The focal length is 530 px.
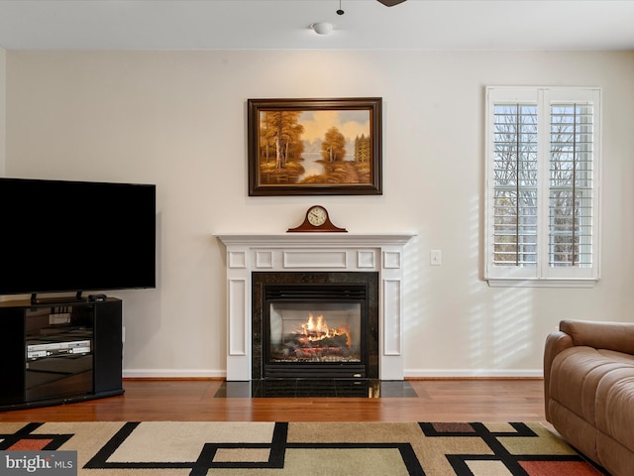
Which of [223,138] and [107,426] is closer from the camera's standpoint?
[107,426]

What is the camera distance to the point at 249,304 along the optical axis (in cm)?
433

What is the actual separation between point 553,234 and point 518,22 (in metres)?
1.68

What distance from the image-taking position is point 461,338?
439 centimetres

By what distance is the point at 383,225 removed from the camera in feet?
14.4

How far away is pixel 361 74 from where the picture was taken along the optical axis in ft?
14.4

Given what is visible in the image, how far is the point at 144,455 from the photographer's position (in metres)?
2.78

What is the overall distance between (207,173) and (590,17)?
10.1 feet

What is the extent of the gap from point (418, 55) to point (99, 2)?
244cm

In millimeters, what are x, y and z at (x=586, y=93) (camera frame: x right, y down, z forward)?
(2217, -1184, 4359)

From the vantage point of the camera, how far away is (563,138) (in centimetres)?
436

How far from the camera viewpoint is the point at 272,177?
438cm

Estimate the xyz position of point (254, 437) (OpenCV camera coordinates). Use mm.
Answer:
(-358, 1137, 3023)

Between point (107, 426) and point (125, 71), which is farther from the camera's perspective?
point (125, 71)

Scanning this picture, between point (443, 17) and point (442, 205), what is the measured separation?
1.45 meters

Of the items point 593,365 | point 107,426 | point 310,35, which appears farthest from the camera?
point 310,35

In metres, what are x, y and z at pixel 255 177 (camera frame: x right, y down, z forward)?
(-0.51, -0.50, 4.36)

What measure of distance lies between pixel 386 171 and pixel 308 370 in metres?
1.76

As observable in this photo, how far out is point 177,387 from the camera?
4.14 m

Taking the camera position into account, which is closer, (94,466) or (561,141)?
(94,466)

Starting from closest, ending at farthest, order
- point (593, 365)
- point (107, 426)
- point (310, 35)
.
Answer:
point (593, 365) < point (107, 426) < point (310, 35)

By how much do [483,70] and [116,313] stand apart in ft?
11.4

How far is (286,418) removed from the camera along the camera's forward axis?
132 inches
